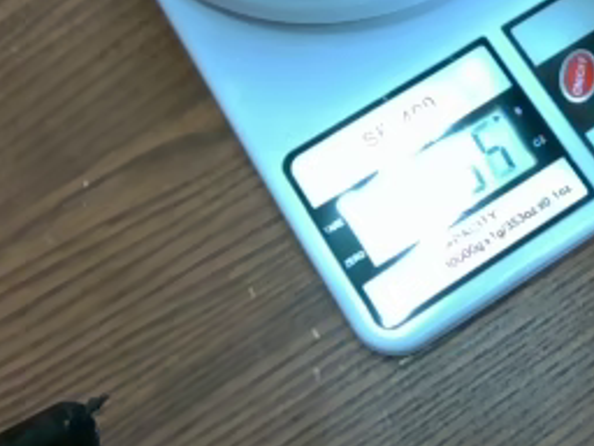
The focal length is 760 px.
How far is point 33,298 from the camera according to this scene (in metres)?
0.24

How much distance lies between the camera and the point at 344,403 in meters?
0.21

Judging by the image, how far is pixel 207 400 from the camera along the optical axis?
218mm

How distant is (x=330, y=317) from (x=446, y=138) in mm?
59

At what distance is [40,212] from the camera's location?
0.823 ft

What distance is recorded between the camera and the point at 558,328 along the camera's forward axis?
0.20m

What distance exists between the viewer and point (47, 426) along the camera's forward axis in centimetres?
9.5

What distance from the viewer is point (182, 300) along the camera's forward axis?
230 mm

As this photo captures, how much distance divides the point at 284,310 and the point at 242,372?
2.0 cm

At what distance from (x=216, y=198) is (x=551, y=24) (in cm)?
11.1

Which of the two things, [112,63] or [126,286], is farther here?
[112,63]

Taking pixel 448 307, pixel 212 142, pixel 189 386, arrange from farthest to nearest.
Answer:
pixel 212 142, pixel 189 386, pixel 448 307

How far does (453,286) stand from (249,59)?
0.09 metres

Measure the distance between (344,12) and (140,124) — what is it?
0.08 m

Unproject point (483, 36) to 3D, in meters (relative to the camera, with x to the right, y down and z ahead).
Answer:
(0.053, -0.053, 0.207)

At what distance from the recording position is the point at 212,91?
22.9cm

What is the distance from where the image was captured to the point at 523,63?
203mm

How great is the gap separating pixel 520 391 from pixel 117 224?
129 millimetres

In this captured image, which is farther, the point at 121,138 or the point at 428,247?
the point at 121,138

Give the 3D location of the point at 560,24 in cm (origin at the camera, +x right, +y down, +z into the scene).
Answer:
(7.4, -5.7, 20.3)

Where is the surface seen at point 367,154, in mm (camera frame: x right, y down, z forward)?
(20, -19, 207)

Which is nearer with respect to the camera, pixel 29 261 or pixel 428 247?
pixel 428 247

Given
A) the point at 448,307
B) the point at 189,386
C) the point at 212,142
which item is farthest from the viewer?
the point at 212,142
